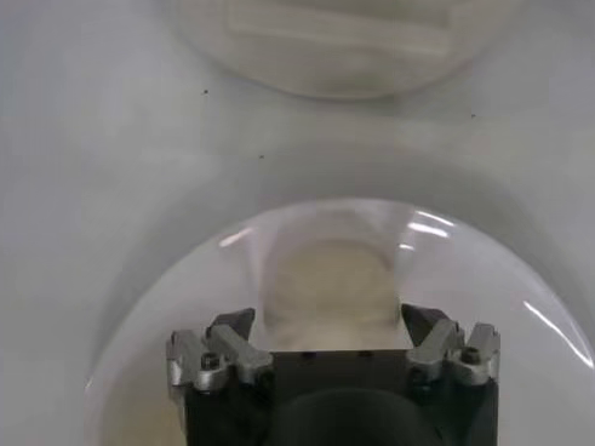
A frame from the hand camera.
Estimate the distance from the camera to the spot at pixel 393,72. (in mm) 278 mm.
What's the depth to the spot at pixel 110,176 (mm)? 270 mm.
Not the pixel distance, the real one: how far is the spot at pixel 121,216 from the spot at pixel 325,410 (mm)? 198 mm.
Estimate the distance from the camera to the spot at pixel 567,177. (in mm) 272 mm.
